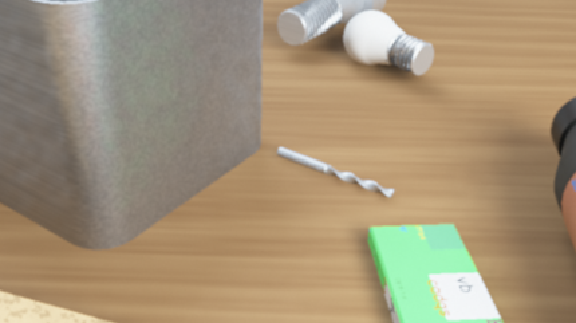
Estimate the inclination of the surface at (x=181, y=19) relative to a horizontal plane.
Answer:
About 90 deg
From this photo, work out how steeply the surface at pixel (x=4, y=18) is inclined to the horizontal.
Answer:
About 90 deg
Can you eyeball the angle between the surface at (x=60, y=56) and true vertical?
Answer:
About 0 deg
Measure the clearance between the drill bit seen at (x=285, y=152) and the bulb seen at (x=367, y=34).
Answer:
About 8.6 cm
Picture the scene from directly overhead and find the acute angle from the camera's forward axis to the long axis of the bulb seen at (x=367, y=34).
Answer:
About 42 deg
